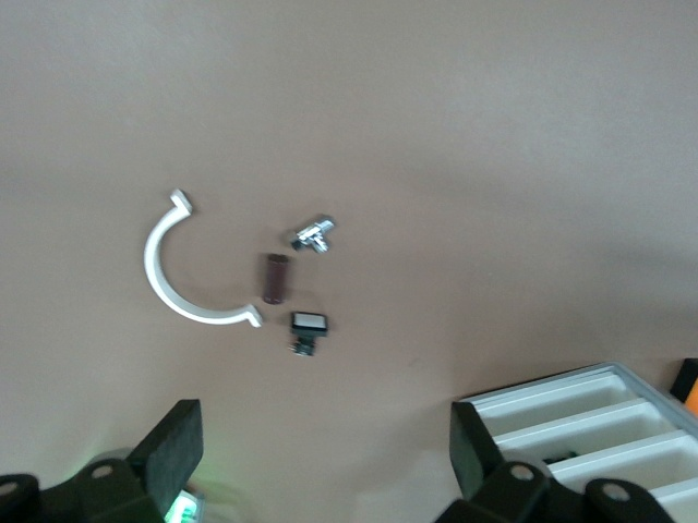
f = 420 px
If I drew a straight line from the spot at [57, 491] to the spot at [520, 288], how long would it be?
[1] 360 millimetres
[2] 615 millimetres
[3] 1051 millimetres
[2] 615 millimetres
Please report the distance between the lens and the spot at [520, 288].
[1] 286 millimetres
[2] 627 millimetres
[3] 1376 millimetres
[2] 627 millimetres
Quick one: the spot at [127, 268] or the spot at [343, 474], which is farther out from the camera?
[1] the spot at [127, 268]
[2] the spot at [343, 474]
[2] the spot at [343, 474]
